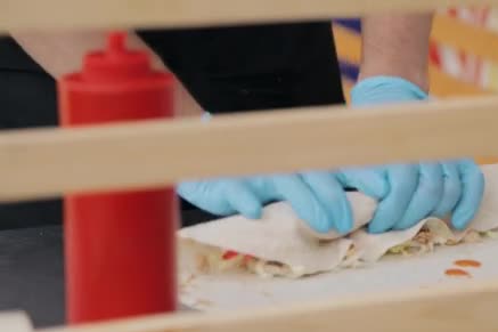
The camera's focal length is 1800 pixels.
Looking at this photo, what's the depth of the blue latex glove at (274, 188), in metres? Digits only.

1.635

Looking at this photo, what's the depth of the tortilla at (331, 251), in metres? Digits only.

1.603

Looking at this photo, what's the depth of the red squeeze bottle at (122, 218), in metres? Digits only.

1.271

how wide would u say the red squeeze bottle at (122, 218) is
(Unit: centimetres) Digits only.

7.9

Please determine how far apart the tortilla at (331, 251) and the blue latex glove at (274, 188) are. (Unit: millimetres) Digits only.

83

